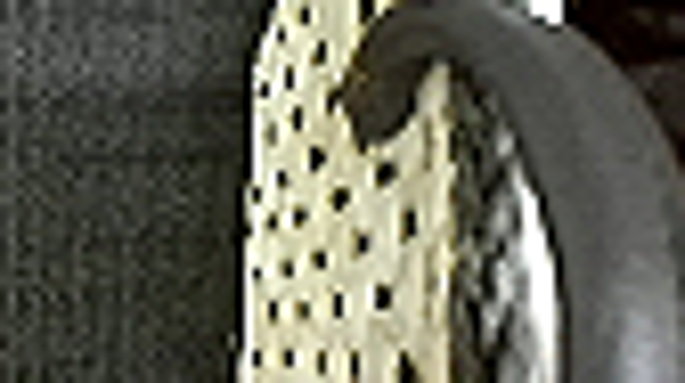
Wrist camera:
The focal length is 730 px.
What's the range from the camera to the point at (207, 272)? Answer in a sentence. The range from the camera to the point at (207, 272) is 27.4 centimetres.
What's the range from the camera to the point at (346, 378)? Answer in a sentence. The range from the camera to the point at (346, 378) is 16.8 centimetres.
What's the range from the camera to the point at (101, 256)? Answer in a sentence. The range from the camera to the point at (101, 256) is 26.1 centimetres.
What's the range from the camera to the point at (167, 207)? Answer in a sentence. The range from the camera to the point at (167, 207) is 27.3 centimetres.
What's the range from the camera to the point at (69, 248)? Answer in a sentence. The range from the camera to the point at (69, 248) is 25.7 centimetres.
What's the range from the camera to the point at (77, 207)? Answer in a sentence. The range from the camera to the point at (77, 207) is 26.1 centimetres.
